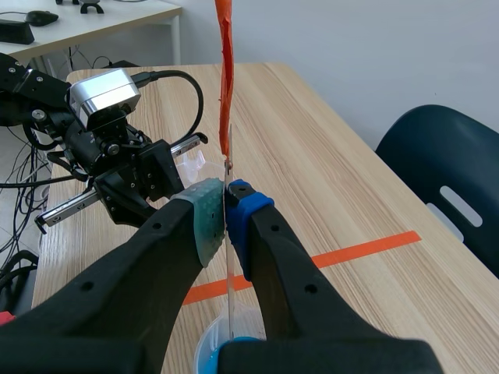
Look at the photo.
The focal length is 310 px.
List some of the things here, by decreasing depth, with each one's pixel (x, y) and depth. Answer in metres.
1. white desk: [72, 28], 0.951 m
2. black computer mouse: [33, 18], 0.923 m
3. dark blue plastic chair: [429, 147], 0.654 m

